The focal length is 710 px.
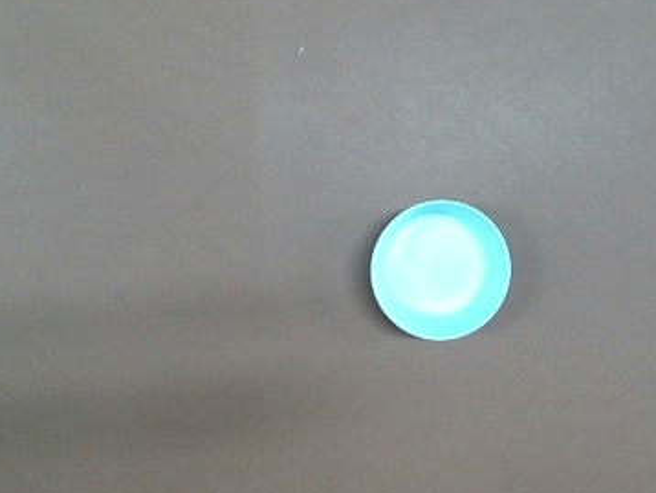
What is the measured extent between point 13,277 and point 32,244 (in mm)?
35

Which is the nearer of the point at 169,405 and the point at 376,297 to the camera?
the point at 376,297

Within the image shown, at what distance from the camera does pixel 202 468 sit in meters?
0.668

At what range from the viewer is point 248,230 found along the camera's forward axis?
0.649 meters

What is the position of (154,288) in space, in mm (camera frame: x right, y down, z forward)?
(-157, 39, 656)

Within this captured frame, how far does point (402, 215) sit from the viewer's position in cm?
61.6

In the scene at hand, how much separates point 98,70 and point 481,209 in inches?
14.26

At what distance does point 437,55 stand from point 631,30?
0.176m

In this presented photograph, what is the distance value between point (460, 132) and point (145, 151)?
28.2 cm

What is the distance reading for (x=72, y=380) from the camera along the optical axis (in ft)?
2.186

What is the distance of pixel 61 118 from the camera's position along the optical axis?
0.646 metres

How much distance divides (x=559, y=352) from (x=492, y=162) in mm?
189

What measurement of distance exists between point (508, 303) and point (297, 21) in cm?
31.7

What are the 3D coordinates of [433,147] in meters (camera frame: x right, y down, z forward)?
(0.095, -0.089, 0.637)

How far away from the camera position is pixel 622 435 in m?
0.653

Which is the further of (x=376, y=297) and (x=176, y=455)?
(x=176, y=455)

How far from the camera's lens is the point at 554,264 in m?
0.642

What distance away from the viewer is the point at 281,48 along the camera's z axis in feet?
2.081

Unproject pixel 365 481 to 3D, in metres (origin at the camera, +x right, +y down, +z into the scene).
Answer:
(0.036, 0.223, 0.665)

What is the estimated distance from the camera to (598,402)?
65.2cm
